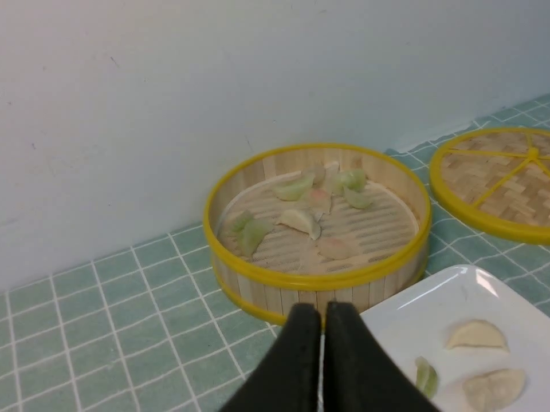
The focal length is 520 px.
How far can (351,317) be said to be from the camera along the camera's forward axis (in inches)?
4.08

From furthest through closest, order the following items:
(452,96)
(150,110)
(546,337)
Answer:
(452,96) → (150,110) → (546,337)

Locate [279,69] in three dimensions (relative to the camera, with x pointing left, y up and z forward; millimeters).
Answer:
(-6, 162, 618)

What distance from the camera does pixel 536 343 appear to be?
48.1cm

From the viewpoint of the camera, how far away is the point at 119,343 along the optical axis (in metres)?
0.535

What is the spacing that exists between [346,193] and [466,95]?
0.993 feet

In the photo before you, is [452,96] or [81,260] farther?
[452,96]

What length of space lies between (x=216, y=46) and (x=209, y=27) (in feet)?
0.070

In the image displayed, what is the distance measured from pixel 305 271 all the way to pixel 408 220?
146mm

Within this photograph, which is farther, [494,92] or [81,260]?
[494,92]

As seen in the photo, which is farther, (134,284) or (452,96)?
(452,96)

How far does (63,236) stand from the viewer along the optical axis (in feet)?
1.999

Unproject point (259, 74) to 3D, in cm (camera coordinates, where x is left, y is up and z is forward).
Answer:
(1.8, 15.3, 60.8)

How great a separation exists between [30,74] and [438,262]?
0.461 metres

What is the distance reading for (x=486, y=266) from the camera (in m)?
0.568

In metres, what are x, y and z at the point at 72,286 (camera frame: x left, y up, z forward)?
(0.229, -0.092, 0.606)

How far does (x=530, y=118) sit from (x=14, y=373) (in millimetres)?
793

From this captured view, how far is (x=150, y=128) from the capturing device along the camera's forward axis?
585 mm

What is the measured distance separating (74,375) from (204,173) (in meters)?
0.267

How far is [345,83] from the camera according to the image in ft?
2.202

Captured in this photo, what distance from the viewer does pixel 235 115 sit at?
624mm

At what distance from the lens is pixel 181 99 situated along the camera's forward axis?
1.912 feet

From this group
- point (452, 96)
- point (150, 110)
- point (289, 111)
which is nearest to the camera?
point (150, 110)
